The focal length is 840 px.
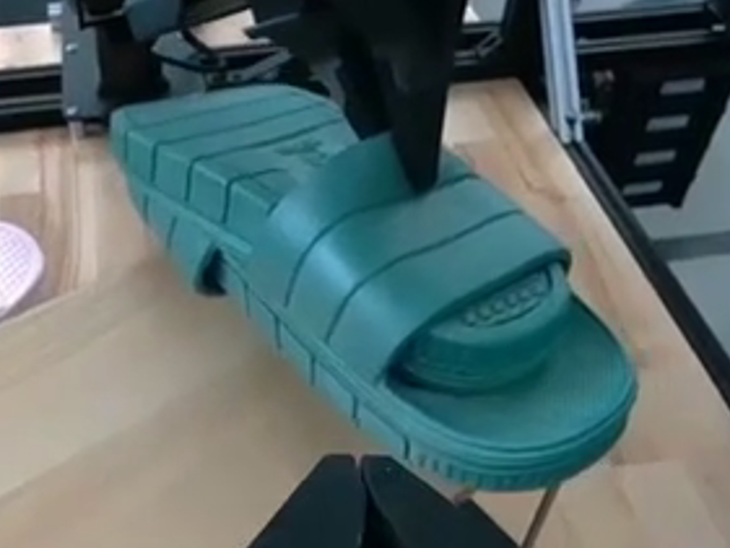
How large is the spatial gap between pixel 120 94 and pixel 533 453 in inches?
23.43

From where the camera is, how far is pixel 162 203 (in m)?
0.351

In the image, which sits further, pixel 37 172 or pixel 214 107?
pixel 37 172

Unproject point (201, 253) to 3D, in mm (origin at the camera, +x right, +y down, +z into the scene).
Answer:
(-65, -8, 332)

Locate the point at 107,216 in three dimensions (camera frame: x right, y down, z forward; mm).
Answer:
(-207, -45, 666)

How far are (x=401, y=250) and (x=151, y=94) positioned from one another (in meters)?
0.526

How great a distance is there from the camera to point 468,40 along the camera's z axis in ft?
2.795

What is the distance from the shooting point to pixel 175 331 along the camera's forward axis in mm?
397

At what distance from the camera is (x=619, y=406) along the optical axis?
0.275 metres

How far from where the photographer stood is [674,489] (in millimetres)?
525

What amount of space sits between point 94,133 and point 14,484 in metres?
0.472

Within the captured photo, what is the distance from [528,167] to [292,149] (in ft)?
1.403

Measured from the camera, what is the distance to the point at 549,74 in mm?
784

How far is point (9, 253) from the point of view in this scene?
0.542m

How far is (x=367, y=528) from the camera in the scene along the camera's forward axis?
0.085m

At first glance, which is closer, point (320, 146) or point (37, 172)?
point (320, 146)

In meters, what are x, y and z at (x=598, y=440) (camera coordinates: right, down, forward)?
(0.073, 0.053, 0.270)

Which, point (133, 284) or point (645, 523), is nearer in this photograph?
point (133, 284)

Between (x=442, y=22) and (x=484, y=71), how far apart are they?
0.544 metres

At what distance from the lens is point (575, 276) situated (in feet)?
2.138

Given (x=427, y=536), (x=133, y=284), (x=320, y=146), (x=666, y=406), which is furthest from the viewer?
(x=666, y=406)

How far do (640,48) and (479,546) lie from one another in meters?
0.849

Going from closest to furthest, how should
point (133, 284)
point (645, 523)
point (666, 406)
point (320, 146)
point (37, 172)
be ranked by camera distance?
point (320, 146), point (133, 284), point (645, 523), point (666, 406), point (37, 172)
